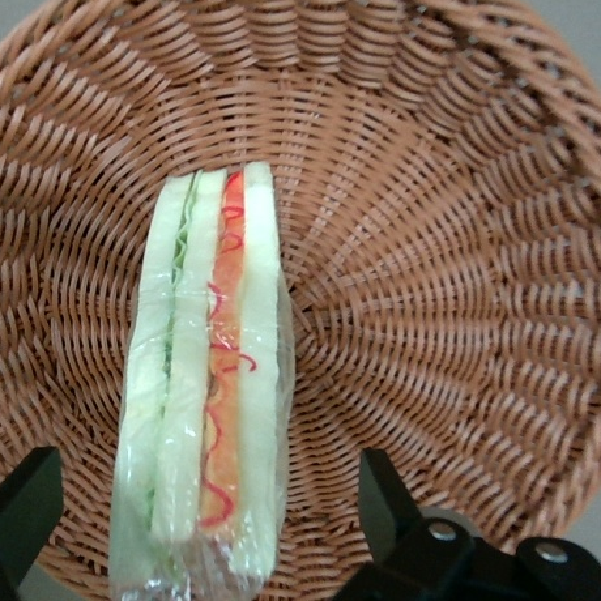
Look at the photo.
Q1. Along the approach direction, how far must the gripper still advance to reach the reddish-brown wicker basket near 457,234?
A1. 7.2 cm.

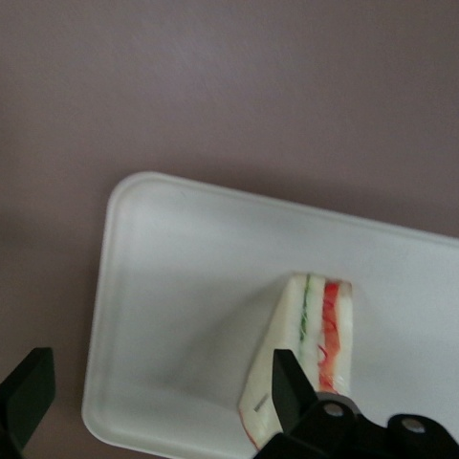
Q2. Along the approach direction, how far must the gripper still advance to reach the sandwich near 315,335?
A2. 10.1 cm.

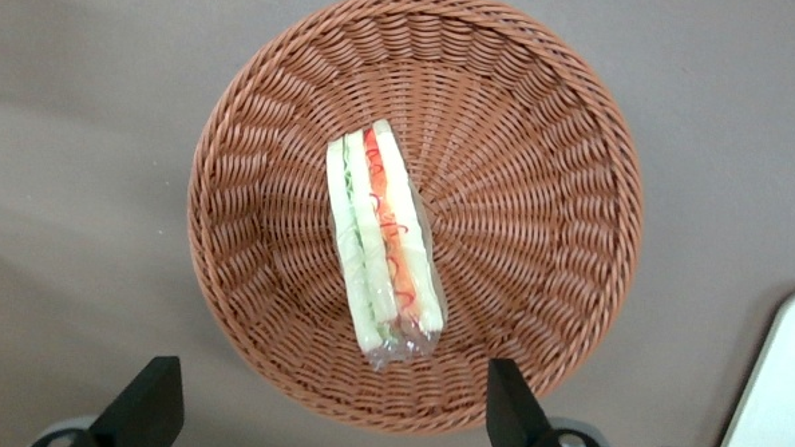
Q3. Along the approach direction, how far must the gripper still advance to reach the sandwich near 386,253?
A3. 12.9 cm.

